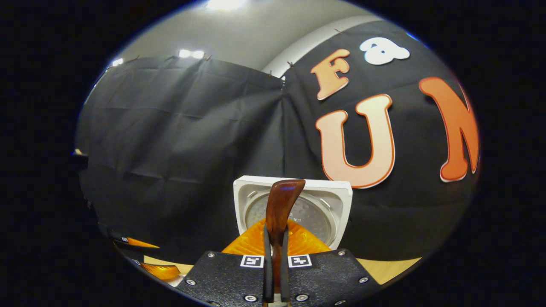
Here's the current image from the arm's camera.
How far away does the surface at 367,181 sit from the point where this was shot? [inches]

About 12.4 inches from the camera.

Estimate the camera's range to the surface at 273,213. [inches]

Depth: 4.1 inches.

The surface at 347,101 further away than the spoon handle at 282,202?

yes

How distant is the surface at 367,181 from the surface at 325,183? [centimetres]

Best guess: 20.4 centimetres.

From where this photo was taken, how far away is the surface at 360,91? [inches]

Roughly 13.7 inches from the viewpoint.

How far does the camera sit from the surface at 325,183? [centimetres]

Its depth is about 21.5 centimetres.

